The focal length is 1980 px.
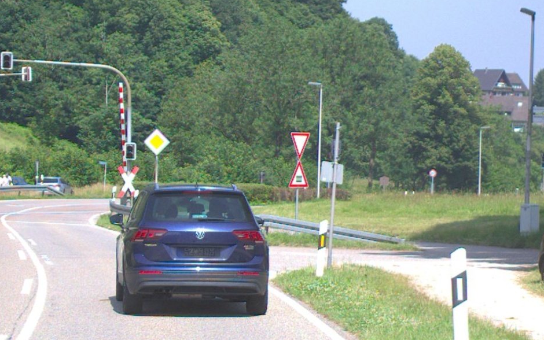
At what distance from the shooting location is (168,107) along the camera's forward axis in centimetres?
6129

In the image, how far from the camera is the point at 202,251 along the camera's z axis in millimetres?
23592

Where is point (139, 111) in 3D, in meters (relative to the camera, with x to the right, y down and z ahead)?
(-5.04, -2.20, 75.51)

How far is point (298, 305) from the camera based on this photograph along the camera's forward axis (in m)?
27.2

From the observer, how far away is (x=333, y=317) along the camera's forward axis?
24606 millimetres

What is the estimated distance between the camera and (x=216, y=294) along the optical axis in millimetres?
23548

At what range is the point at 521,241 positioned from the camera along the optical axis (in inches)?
2087

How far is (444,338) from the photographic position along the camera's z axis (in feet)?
66.9

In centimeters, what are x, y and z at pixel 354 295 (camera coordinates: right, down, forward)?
(119, 179, 2847)

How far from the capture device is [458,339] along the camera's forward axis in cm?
1975

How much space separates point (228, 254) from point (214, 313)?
182 cm

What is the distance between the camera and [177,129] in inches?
2403

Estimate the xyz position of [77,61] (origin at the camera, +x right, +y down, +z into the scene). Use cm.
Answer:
(-734, -407, 7482)

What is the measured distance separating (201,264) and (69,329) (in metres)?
1.88
